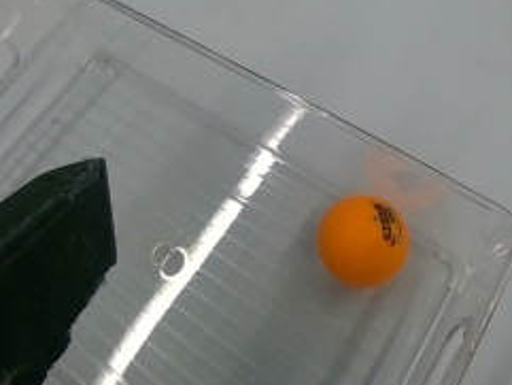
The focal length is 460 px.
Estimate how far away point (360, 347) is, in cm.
21.2
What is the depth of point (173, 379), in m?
0.21
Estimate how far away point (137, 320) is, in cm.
22.8
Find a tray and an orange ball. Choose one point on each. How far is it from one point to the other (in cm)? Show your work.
Tray: pixel (52, 81), depth ≈ 29.1 cm
Orange ball: pixel (364, 232), depth ≈ 18.9 cm
Gap across the image ≈ 19.8 cm
Depth gap = 29.1 − 18.9 = 10.2 cm
Distance = √(gap across the image² + depth gap²) = √(19.8² + 10.2²) = 22.3 cm
